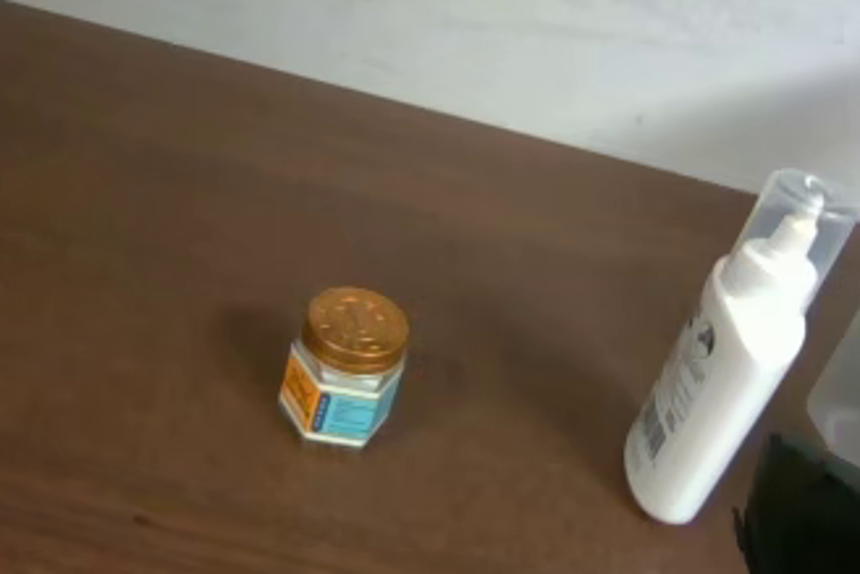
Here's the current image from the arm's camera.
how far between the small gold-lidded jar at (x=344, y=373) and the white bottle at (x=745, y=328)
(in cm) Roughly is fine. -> 14 cm.
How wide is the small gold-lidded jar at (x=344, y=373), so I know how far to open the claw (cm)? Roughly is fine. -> 4 cm.
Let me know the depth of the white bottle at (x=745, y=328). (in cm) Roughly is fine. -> 28 cm.
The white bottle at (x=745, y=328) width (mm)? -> 36 mm.
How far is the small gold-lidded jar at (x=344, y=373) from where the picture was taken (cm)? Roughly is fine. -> 30 cm.
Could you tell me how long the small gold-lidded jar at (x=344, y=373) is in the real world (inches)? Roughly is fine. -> 2 in.
